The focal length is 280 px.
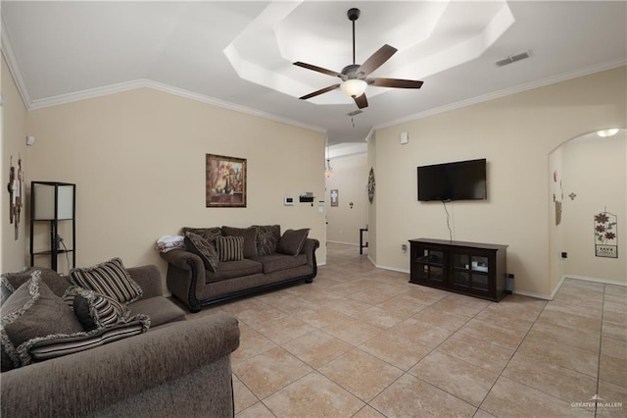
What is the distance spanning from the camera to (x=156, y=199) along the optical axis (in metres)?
3.79

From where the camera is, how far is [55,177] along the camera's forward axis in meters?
3.15

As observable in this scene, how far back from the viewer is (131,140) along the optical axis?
3615mm

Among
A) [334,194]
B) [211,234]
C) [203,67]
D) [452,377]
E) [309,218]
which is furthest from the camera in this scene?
[334,194]

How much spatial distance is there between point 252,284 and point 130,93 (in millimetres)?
2941

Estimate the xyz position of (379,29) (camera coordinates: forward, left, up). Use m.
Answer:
(3.07, -0.73, 1.97)

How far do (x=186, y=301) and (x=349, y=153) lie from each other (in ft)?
22.7

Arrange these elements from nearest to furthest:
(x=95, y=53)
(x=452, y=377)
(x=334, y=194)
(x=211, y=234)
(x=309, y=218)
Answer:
1. (x=452, y=377)
2. (x=95, y=53)
3. (x=211, y=234)
4. (x=309, y=218)
5. (x=334, y=194)

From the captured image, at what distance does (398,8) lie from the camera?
274 centimetres

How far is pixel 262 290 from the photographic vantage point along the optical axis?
13.3 feet

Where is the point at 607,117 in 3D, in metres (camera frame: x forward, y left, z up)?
(3.29, -3.47, 1.08)

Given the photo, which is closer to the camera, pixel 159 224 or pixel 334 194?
pixel 159 224

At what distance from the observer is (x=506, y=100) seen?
13.1 feet

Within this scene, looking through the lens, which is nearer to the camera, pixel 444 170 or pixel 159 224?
pixel 159 224

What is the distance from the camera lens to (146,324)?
4.42 feet

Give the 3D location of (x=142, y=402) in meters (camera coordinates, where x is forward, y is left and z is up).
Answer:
(1.11, 0.68, -0.77)

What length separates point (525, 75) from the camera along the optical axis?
3551 mm

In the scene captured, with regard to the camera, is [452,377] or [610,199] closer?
[452,377]

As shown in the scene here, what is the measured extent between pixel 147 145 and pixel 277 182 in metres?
2.16

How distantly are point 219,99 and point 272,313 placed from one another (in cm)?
325

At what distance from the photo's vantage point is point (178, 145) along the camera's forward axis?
398 centimetres

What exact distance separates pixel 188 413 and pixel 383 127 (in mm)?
5388

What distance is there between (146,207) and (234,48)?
7.61 feet
